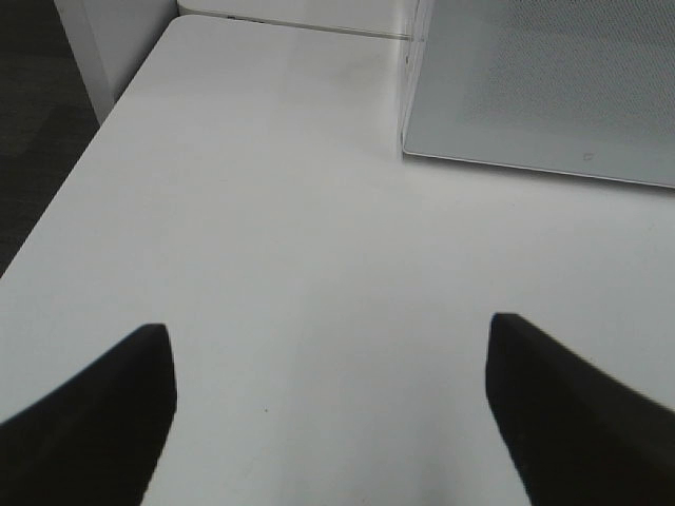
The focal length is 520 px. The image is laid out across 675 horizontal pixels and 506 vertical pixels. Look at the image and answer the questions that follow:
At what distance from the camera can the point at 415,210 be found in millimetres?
494

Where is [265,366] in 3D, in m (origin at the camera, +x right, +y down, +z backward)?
(-0.051, 0.100, -0.382)

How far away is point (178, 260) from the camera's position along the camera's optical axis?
1.453 ft

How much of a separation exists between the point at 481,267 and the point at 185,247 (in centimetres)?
25.8

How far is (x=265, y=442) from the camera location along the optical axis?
346 mm

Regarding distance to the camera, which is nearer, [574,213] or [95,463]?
[95,463]

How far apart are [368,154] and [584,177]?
0.221 meters

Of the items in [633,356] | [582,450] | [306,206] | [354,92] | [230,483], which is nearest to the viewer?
[582,450]

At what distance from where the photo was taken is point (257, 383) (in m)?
0.373

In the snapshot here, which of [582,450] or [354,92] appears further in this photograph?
[354,92]

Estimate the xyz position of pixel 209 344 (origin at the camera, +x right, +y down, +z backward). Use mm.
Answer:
(-95, 86, -392)

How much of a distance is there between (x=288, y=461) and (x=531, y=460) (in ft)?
0.881

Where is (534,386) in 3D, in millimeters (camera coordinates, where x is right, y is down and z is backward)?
(37, 29, -98)

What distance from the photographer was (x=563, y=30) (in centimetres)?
40.4

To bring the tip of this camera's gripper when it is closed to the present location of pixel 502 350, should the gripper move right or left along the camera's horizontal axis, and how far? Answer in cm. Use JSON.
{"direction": "right", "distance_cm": 3.6}

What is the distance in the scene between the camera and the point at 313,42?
0.689 metres

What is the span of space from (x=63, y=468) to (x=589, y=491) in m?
0.078

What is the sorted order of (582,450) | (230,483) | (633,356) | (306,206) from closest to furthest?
(582,450), (230,483), (633,356), (306,206)

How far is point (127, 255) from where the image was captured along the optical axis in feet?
1.457

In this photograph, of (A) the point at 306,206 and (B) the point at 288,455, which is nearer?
(B) the point at 288,455

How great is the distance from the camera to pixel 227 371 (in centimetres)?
37.8

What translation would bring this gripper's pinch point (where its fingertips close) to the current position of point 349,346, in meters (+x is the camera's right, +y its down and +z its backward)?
(0.011, 0.057, -0.275)

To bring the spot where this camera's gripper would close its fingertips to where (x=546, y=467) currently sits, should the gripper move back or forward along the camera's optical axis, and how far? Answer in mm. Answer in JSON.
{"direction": "back", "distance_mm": 25}

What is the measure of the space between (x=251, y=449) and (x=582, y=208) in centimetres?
37.4

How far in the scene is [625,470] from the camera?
0.070m

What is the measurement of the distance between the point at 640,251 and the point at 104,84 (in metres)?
0.577

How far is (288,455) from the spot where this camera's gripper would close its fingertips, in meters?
0.251
